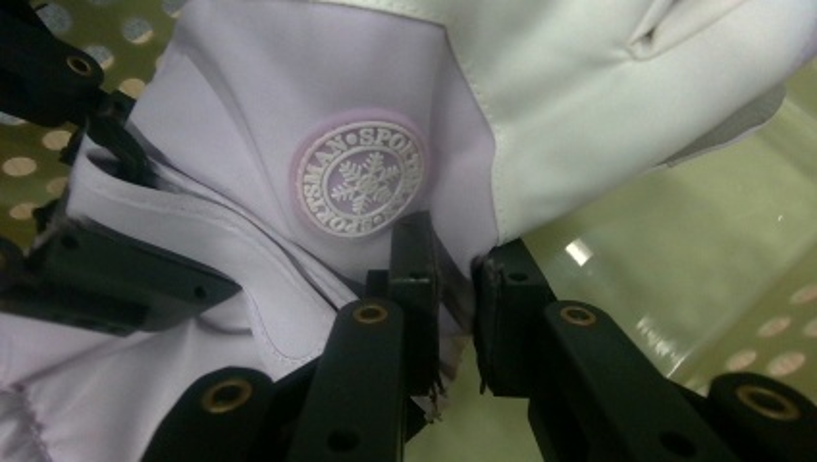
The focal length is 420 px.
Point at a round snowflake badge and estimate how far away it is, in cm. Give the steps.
Location: (361, 168)
Endpoints: (295, 179), (422, 179)
Apparent size = 422 - 295 = 127 px
Real size ≈ 2.5 cm
Distance = focal length × real size / apparent size = 420 × 2.5 / 127 = 8.3 cm
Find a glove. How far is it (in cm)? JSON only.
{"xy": [336, 116], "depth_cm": 7.4}
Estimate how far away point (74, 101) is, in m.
0.097
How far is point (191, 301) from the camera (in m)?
0.084
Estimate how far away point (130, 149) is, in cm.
7.7
